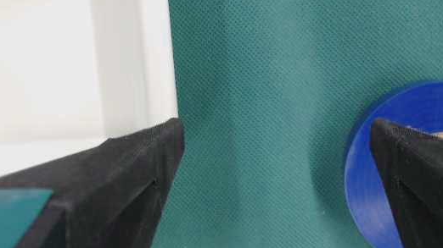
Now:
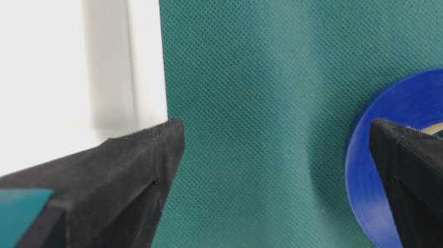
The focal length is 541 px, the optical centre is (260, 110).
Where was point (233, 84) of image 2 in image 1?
[238, 94]
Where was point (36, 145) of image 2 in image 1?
[51, 152]
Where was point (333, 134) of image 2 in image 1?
[333, 141]
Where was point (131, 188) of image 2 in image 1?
on the gripper
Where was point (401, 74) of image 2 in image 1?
[397, 84]
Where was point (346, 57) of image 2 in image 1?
[345, 68]
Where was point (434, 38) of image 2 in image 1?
[428, 51]
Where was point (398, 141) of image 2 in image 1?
on the gripper
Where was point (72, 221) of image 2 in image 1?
on the gripper
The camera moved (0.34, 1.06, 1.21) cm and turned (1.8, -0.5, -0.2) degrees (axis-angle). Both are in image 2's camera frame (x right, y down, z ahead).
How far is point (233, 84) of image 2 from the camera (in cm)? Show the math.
Same point in image 1: (238, 94)
Lens distortion: small
With the camera's turn undone = (238, 94) rotated by (-1.8, 0.5, 0.2) degrees = (243, 111)
Parallax in y = 111 - 84 = 27 px
Pixels from centre = 111 - 110 = 1 px
Depth = (focal length * move down - pixels from centre * move ahead) / parallax = (541 * 1.06 - 1 * 1.21) / 27 = (573.46 - 1.21) / 27 = 572.25 / 27 = 21.2 cm
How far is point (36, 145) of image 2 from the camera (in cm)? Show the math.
Same point in image 1: (51, 152)
Lens distortion: small
With the camera's turn undone = (51, 152) rotated by (-1.8, 0.5, 0.2) degrees = (56, 168)
Parallax in y = 168 - 145 = 23 px
Pixels from centre = 168 - 110 = 58 px
Depth = (focal length * move down - pixels from centre * move ahead) / parallax = (541 * 1.06 - 58 * 1.21) / 23 = (573.46 - 70.18) / 23 = 503.28 / 23 = 21.9 cm
